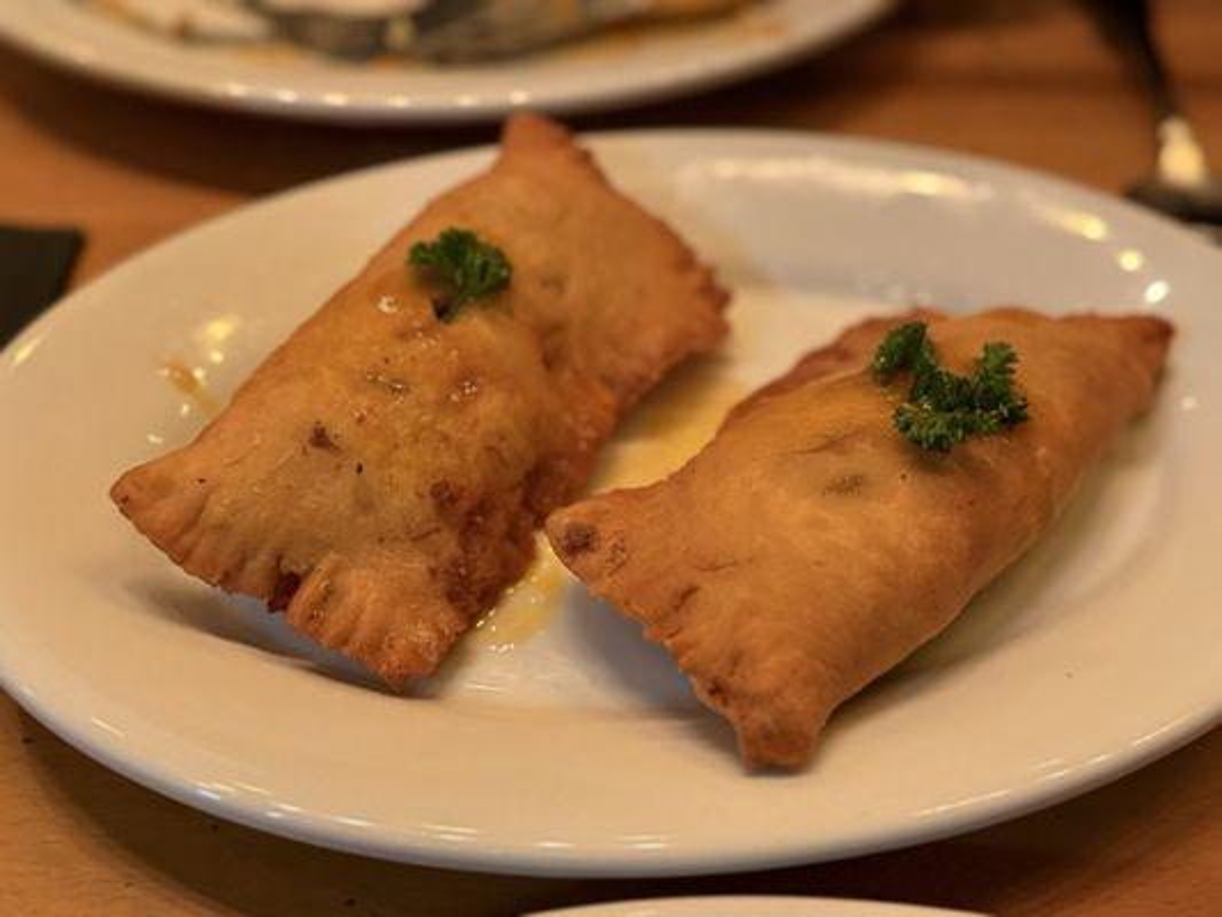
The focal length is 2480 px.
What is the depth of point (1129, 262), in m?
0.582
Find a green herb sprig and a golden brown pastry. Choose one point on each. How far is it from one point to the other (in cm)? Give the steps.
Green herb sprig: at (948, 390), depth ≈ 48.8 cm
Golden brown pastry: at (851, 516), depth ≈ 47.2 cm
Gap in the image plane ≈ 3.2 cm
Depth gap = 48.8 - 47.2 = 1.6 cm
Straight-line distance = sqrt(gap in the image plane^2 + depth gap^2) = sqrt(3.2^2 + 1.6^2) = 3.6 cm
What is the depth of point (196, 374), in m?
0.555
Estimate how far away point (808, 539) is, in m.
0.466
